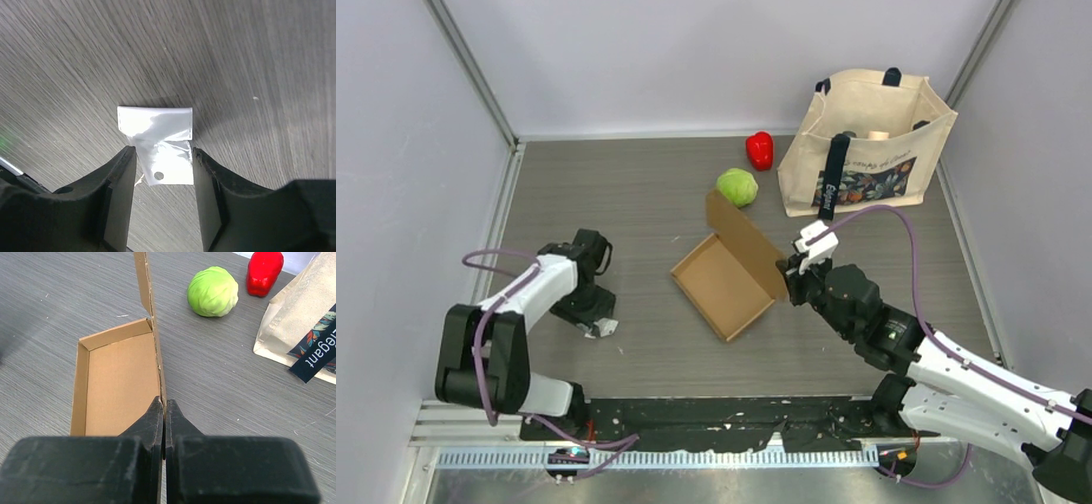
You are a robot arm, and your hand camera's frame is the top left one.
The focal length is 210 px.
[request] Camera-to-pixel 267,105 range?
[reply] Approx. 13.6 cm
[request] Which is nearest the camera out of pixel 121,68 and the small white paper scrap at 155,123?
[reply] Pixel 121,68
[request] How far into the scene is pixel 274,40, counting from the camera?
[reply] Approx. 11.0 cm
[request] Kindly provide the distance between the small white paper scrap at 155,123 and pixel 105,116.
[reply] Approx. 3.6 cm
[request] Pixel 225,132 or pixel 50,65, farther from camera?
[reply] Pixel 225,132
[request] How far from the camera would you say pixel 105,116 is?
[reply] Approx. 14.9 cm
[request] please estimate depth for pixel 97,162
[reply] Approx. 18.3 cm
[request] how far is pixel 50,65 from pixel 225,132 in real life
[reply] Approx. 12.5 cm
